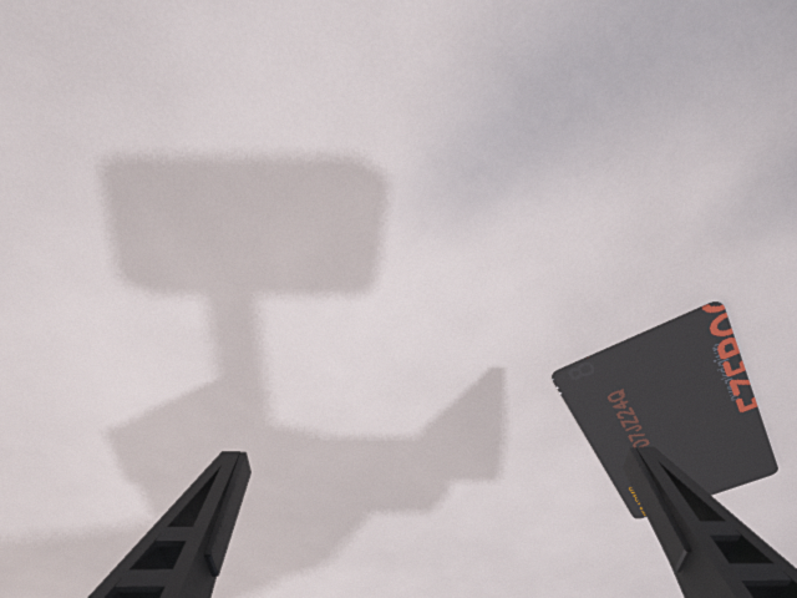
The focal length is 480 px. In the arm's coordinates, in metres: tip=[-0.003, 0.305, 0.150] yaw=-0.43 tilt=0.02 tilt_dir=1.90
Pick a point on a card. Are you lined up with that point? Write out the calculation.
Card: pixel (671, 404)
Spot straight below the gripper: (426, 310)
Offset right in the image ~ 0.082 m
Offset up in the image ~ -0.037 m
Image right, in the arm's axes = (cos(yaw), sin(yaw)) = (cos(-0.43), sin(-0.43)) = (0.909, -0.417)
Image up, in the arm's axes = (-sin(yaw), cos(yaw)) = (0.417, 0.909)
Move = offset right * image right + offset up * image up = 0.082 * (0.909, -0.417) + (-0.037) * (0.417, 0.909) = (0.059, -0.068) m
Goal = tip + move = (-0.003, 0.305) + (0.059, -0.068) = (0.056, 0.237) m
Length of the move = sqrt(0.059**2 + (-0.068)**2) = 0.090 m
Lined up (within 0.02 m)? 0.090 >= 0.02, so no
